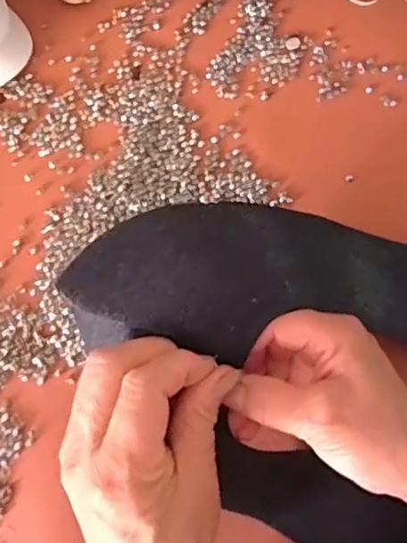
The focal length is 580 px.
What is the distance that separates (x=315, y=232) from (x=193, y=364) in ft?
0.34

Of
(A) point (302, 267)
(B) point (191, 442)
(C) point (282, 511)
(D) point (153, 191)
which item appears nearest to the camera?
(B) point (191, 442)

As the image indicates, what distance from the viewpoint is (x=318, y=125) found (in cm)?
39.8

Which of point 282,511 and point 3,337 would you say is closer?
point 282,511

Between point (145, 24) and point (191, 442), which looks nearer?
point (191, 442)

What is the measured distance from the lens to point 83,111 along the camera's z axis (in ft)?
1.41

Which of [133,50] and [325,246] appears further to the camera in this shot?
[133,50]

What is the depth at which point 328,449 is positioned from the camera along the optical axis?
27.9 cm

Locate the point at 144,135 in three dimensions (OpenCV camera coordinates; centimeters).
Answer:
(-4.3, -9.9, 41.7)

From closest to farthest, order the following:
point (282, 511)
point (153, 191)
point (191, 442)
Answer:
point (191, 442) → point (282, 511) → point (153, 191)

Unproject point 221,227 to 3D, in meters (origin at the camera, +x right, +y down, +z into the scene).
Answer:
(0.009, -0.023, 0.290)

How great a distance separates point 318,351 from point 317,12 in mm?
268

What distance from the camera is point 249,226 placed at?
30.0 centimetres

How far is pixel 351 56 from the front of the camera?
40.3cm

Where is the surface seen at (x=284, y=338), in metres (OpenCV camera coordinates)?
(0.041, 0.031, 0.293)

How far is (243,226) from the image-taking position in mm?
297

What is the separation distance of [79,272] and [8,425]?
0.540 feet

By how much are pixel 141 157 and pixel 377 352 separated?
0.707 feet

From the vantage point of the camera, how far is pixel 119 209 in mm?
404

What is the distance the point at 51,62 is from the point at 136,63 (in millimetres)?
64

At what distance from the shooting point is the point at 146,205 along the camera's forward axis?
404 mm

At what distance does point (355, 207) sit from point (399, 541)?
0.644 feet

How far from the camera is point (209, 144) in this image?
41.1 cm
